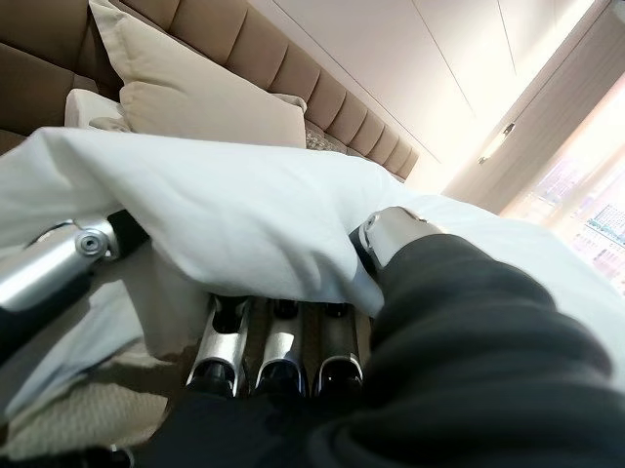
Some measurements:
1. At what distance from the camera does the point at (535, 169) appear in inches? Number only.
99.5
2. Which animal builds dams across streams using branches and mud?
The beaver
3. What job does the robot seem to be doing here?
It seems to be gripping white bedding, perhaps to make or straighten the bed.
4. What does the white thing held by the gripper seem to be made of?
Soft fabric
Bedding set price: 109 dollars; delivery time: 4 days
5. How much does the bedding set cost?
109 dollars
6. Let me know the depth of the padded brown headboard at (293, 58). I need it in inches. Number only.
45.2
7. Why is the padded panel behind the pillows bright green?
It isn't green; it's brown.
